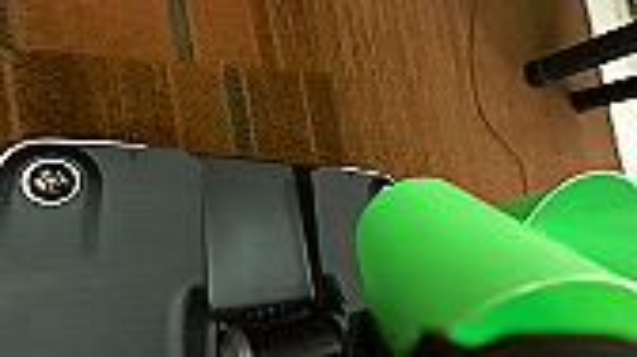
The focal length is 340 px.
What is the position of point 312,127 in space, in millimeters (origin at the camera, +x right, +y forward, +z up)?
(-16, 975, 146)

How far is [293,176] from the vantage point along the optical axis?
2.133 feet

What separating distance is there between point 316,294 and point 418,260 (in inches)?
18.53

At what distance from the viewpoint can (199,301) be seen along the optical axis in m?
0.458

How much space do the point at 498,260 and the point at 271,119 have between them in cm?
80.7

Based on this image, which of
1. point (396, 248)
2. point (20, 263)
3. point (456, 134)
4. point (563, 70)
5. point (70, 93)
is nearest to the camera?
point (396, 248)

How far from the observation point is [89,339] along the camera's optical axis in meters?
0.406

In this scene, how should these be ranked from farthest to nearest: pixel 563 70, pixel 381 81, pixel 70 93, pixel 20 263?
pixel 563 70
pixel 381 81
pixel 70 93
pixel 20 263

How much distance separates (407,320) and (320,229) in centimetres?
47.9

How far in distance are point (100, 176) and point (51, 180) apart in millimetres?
49

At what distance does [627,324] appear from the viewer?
13.2cm

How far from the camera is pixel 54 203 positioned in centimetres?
40.2

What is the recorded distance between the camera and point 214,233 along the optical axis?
0.538m

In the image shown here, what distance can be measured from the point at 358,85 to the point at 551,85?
1.526 meters

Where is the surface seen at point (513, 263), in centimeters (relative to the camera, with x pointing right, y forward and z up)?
(7.5, 13.1, -3.2)

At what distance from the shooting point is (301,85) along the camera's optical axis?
0.970 m

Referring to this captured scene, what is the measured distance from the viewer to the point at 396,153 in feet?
3.811

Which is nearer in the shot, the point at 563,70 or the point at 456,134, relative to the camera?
the point at 456,134

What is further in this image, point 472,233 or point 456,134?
point 456,134

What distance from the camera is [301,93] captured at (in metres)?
0.967

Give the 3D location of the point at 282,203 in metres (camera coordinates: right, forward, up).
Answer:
(-0.065, 0.629, -0.044)

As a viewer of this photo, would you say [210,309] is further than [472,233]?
Yes

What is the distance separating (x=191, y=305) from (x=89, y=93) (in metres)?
0.495
